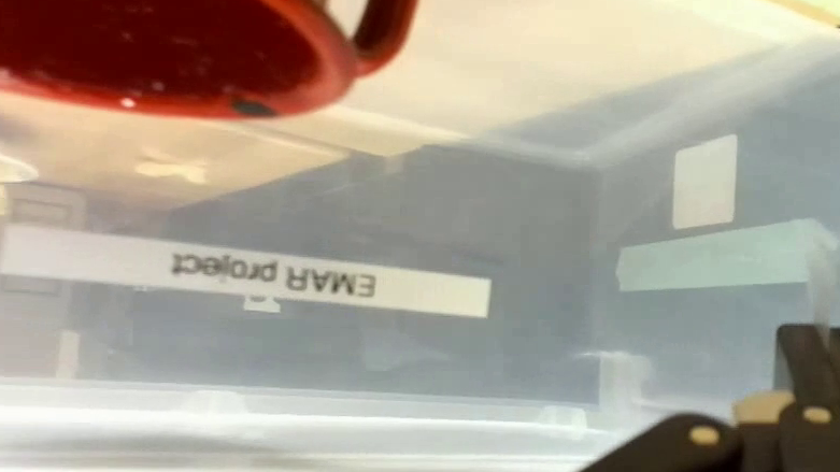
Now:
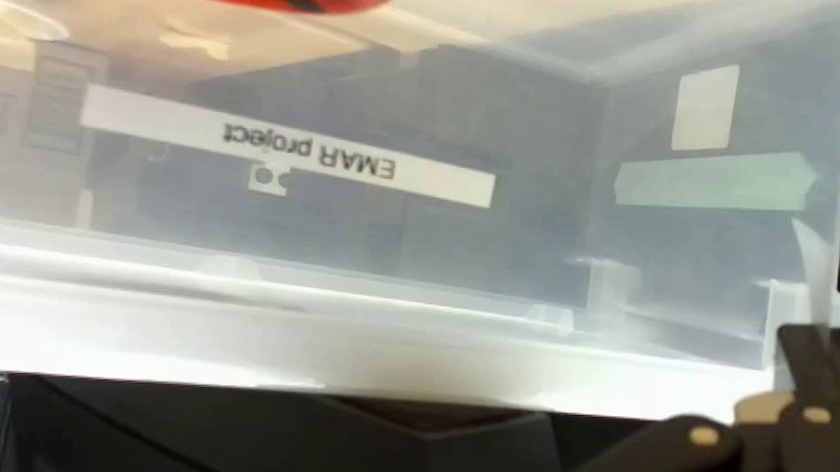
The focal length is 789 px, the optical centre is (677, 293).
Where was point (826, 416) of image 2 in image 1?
on the gripper
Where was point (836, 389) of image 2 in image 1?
on the gripper
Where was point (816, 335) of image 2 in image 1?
on the gripper
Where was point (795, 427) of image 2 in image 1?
on the gripper
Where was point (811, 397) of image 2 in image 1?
on the gripper
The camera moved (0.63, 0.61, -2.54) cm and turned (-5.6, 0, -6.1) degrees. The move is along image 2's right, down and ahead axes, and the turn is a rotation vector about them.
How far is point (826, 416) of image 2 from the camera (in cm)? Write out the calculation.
Same point in image 1: it moves with the camera, so can't triangulate
Depth by eye: about 12.7 cm
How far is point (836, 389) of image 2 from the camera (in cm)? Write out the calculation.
Same point in image 1: it moves with the camera, so can't triangulate
Depth by eye: about 13.9 cm
